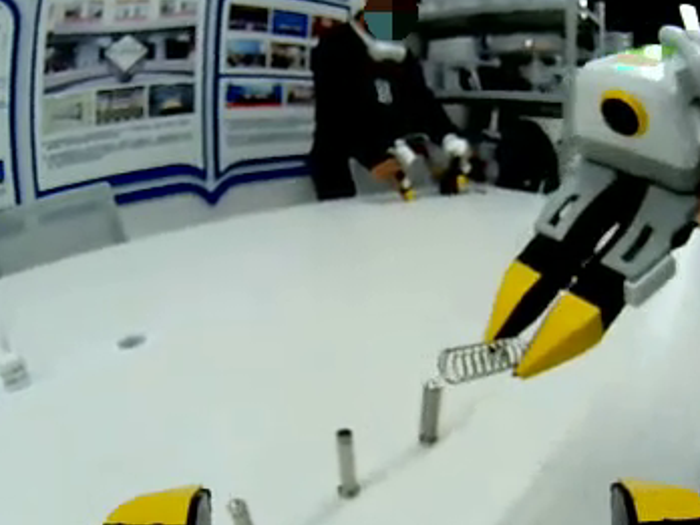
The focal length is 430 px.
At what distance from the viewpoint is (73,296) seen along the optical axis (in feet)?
2.13

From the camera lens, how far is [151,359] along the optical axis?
1.514 feet

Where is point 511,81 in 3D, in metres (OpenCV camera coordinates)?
(0.889, -1.050, 2.147)

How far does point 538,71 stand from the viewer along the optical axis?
2.03m

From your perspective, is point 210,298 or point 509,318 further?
point 210,298

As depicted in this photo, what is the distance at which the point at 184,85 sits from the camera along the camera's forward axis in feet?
6.64

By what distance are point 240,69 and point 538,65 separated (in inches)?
65.59

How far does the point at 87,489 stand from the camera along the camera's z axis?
0.859 ft

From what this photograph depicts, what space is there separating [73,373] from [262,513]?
1.052 feet

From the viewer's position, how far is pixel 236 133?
2311mm

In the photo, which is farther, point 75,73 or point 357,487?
point 75,73

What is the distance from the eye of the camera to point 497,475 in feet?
0.93

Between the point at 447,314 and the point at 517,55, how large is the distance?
345.5 cm

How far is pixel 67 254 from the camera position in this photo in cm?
94.2

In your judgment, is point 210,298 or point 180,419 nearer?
point 180,419

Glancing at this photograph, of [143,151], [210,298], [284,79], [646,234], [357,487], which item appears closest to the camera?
[646,234]

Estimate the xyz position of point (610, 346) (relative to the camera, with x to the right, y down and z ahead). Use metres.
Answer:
(0.326, 0.104, 0.456)

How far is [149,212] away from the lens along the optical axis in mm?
2092

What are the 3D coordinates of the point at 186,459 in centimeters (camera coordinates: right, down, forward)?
(-14.1, 15.9, 30.9)

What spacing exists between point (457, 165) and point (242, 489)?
56.52 inches

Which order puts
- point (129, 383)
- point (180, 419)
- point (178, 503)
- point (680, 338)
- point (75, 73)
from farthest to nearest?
1. point (75, 73)
2. point (680, 338)
3. point (129, 383)
4. point (180, 419)
5. point (178, 503)

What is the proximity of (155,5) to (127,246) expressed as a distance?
1605 millimetres

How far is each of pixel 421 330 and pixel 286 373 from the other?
0.599 ft
